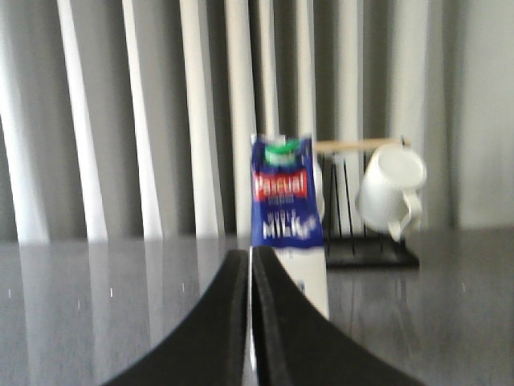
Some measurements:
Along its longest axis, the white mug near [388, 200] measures 0.129 m.
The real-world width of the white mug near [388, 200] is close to 0.085 m.
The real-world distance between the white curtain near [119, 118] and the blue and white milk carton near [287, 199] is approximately 0.543 m.
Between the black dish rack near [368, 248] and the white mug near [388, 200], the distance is 0.136 m.
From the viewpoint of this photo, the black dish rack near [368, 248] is 0.655 m away.
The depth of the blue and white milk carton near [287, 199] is 0.349 m.
